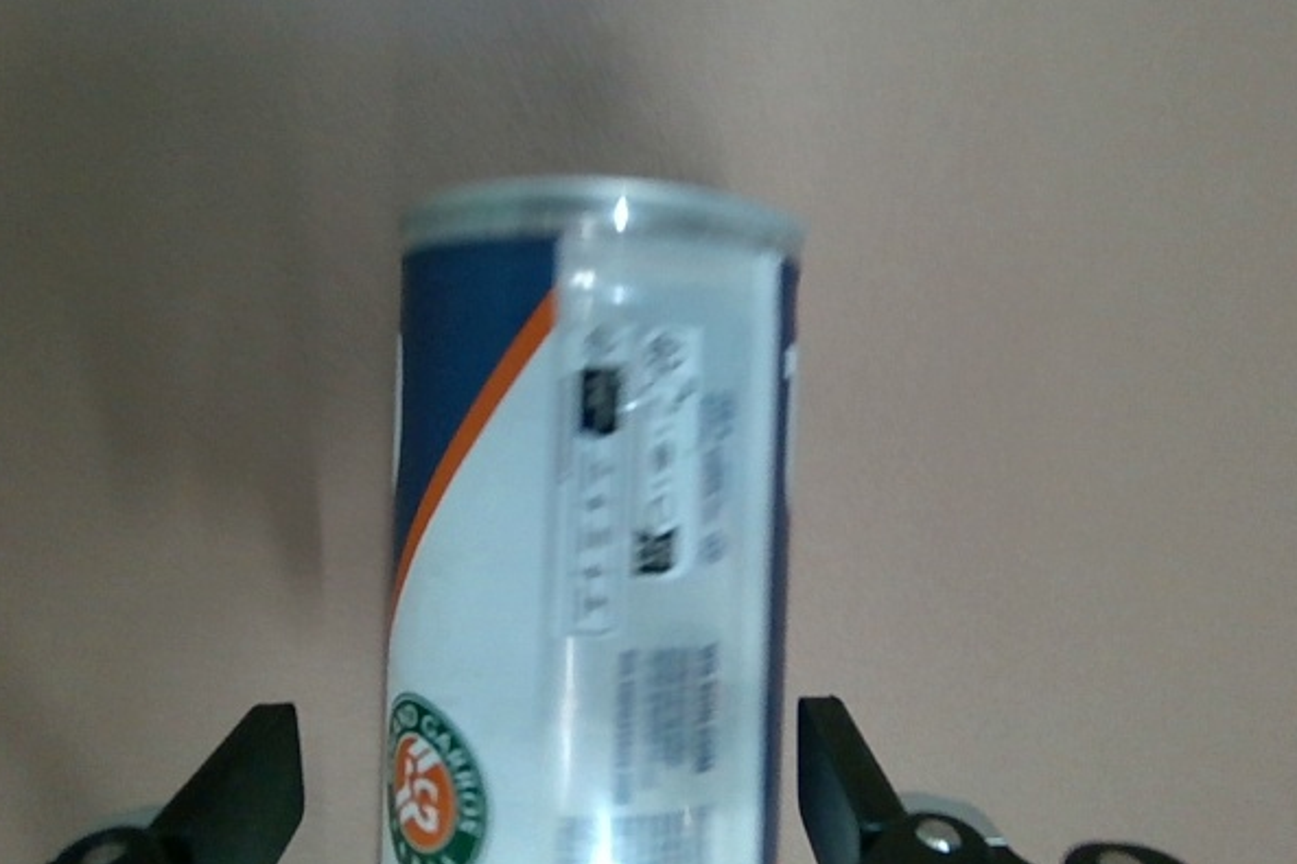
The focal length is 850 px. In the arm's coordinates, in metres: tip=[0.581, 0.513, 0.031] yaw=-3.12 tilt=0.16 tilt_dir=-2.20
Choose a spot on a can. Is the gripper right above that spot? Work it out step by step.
Can: at (589, 580)
Spot straight below the gripper: (551, 716)
Offset right in the picture ≈ 0.004 m
Offset up in the picture ≈ 0.035 m
Picture right, in the arm's axes = (cos(yaw), sin(yaw)) = (cos(-3.12), sin(-3.12)) = (-1.000, -0.022)
Picture up, in the arm's axes = (-sin(yaw), cos(yaw)) = (0.022, -1.000)
Move = offset right × picture right + offset up × picture up = 0.004 × (-1.000, -0.022) + 0.035 × (0.022, -1.000) = (-0.003, -0.035) m
Goal = tip + move = (0.581, 0.513) + (-0.003, -0.035) = (0.578, 0.478) m
Length of the move = √((-0.003)² + (-0.035)²) = 0.035 m
Lined up (within 0.02 m)? 0.035 ≥ 0.02, so no
